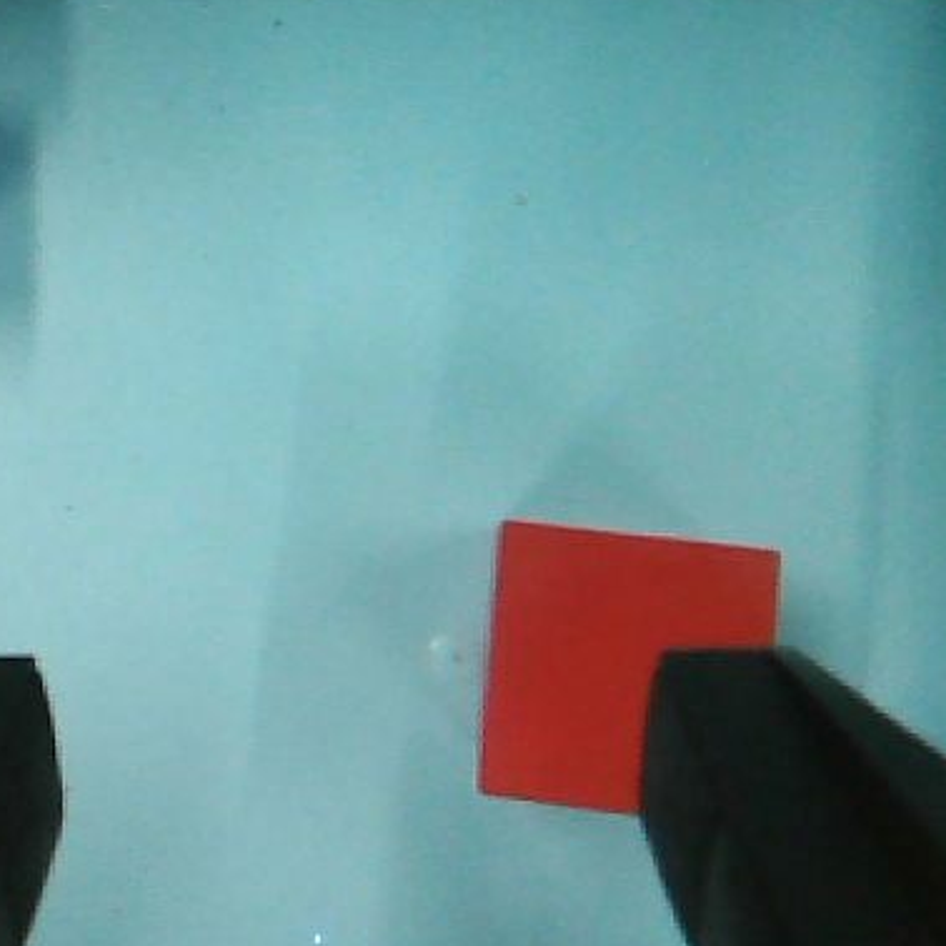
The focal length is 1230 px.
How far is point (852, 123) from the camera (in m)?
0.199
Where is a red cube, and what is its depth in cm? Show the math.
Pixel: (609, 641)
Edge pixels: (611, 811), (643, 535)
Span in the image = sqrt((643 - 611)^2 + (811 - 535)^2) = 278 px
Actual span: about 3.6 cm
Distance from the camera = focal length * actual span / span in the image = 1230 * 3.6 / 278 = 15.9 cm
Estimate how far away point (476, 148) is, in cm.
20.4
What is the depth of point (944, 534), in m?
0.189
